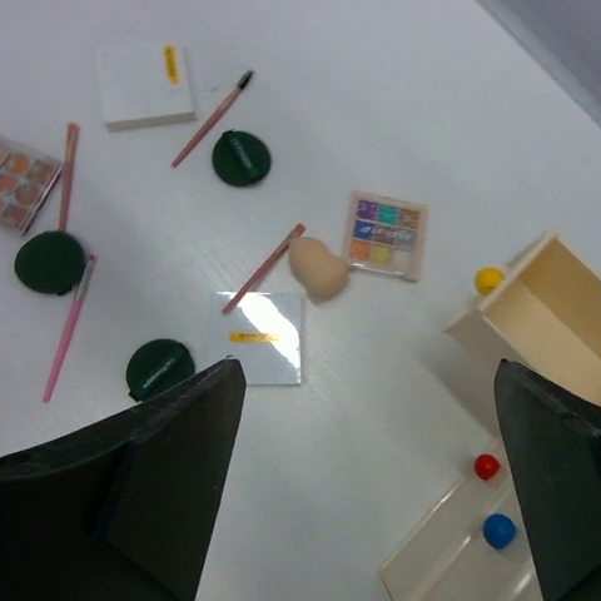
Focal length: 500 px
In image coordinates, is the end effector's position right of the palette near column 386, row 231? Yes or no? No.
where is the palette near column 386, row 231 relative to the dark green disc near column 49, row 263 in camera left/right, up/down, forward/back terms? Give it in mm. right by 272, then up by 32, then forward by 50
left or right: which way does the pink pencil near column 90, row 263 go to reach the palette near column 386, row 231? right
